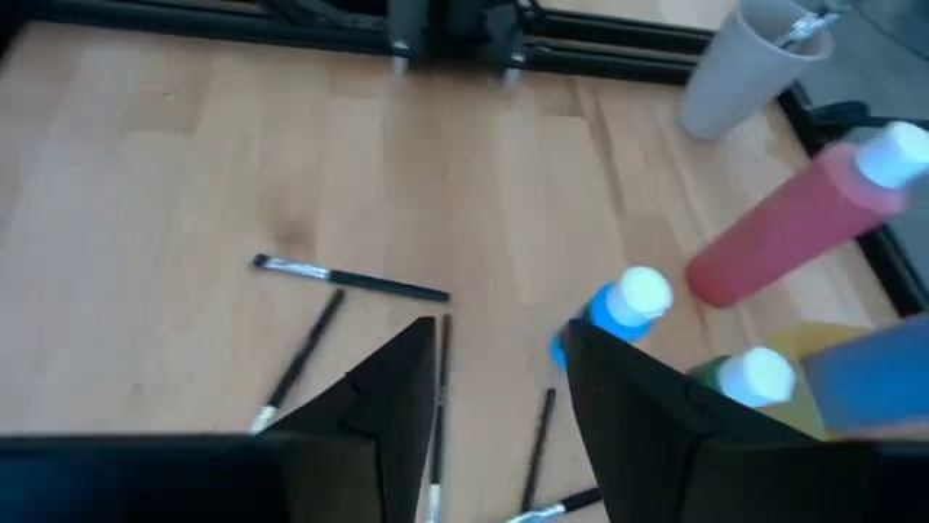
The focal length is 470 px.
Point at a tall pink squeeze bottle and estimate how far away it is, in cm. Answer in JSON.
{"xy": [836, 201], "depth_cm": 25.9}
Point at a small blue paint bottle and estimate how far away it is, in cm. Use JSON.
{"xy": [630, 302], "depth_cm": 23.8}
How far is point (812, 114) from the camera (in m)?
0.477
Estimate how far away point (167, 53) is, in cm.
38.6
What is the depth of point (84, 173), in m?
0.320
